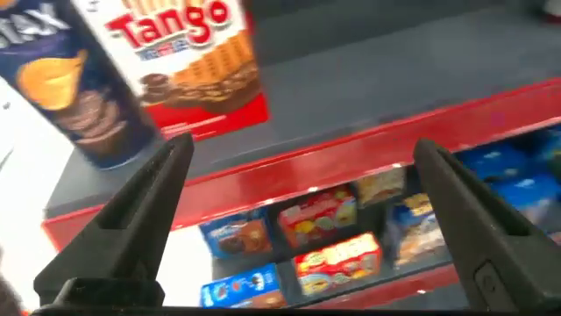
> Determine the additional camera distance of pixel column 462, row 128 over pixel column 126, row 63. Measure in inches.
approximately 1.7 in
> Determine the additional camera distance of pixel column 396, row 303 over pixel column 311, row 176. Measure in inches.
approximately 10.7 in
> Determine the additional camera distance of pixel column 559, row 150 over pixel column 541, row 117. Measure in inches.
approximately 10.9 in
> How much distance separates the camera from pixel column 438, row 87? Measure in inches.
approximately 9.5 in
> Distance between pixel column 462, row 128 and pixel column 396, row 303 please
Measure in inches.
approximately 15.3 in
